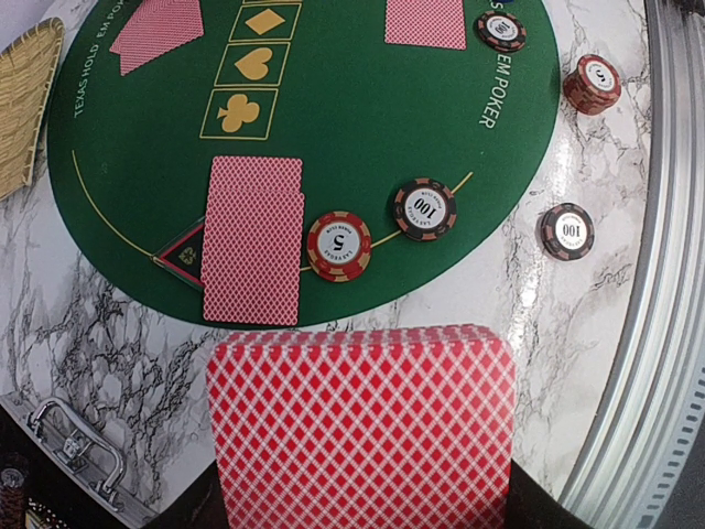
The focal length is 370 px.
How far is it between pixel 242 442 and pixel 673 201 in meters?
0.341

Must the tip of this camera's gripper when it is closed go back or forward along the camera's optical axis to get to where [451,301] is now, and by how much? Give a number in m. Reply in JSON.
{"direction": "forward", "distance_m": 0.144}

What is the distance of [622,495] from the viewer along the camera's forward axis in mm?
220

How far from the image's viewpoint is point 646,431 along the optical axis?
0.730 feet

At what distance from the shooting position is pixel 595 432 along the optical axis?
0.740 ft

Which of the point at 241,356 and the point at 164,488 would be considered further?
the point at 164,488

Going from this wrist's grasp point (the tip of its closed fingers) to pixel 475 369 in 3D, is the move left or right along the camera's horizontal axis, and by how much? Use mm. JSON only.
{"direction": "right", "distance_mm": 21}

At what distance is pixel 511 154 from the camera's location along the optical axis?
9.37 inches

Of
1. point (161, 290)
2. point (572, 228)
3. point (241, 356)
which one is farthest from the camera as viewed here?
point (161, 290)

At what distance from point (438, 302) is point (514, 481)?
0.568 feet

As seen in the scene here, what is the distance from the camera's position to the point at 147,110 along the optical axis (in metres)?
0.256

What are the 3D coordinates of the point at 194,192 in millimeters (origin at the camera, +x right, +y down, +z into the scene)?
(-120, -58, 249)

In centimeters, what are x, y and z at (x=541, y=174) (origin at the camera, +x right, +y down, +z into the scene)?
(13.0, -6.9, 23.8)

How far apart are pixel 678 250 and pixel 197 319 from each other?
0.380 meters

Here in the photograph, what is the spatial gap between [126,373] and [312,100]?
25.2cm

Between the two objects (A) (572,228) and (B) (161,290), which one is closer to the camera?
(A) (572,228)

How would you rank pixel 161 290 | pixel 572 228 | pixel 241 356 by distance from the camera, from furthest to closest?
1. pixel 161 290
2. pixel 572 228
3. pixel 241 356

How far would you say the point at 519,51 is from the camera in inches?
9.55

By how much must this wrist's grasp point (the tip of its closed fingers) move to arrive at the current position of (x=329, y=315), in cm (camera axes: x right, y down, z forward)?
(-2.0, -2.5, 14.6)

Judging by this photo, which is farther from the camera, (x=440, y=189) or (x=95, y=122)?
(x=95, y=122)

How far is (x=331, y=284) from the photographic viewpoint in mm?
240

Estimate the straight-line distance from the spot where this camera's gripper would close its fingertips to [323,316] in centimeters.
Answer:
15.0

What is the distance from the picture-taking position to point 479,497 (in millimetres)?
66

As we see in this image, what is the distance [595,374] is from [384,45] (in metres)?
0.292

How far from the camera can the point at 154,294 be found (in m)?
0.246

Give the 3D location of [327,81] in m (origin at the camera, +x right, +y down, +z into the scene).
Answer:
(-0.023, -0.140, 0.248)

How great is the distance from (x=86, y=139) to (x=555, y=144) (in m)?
0.393
